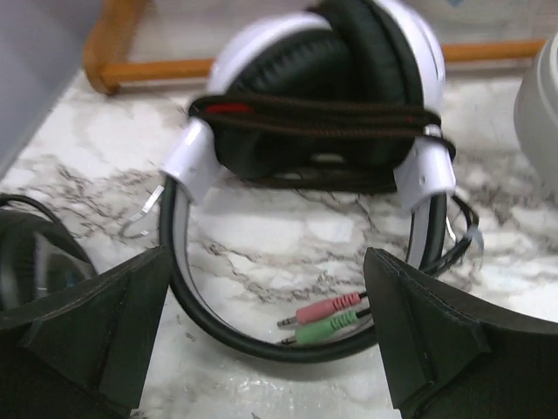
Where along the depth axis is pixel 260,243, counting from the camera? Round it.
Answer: 22 centimeters, roughly.
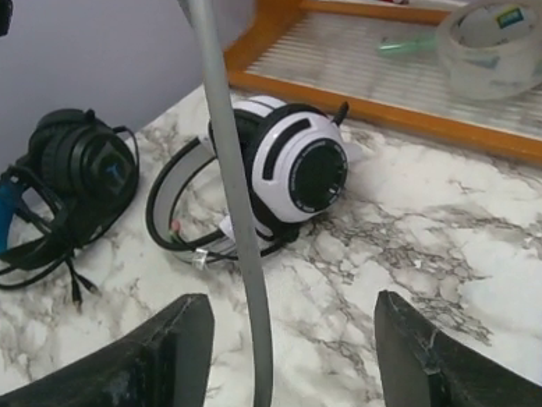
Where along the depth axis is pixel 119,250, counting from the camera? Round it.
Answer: 60 centimeters, roughly.
